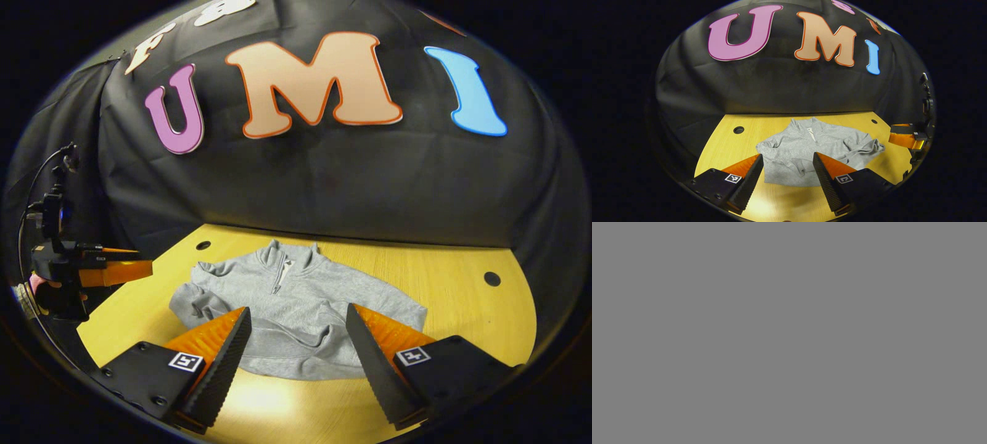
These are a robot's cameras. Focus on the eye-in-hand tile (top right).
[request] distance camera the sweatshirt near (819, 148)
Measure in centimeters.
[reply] 34.8 cm
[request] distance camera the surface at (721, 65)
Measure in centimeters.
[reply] 29.7 cm
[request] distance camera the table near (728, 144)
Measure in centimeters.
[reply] 32.8 cm
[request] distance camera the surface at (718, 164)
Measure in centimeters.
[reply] 24.2 cm
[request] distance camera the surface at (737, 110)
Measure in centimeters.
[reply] 47.8 cm
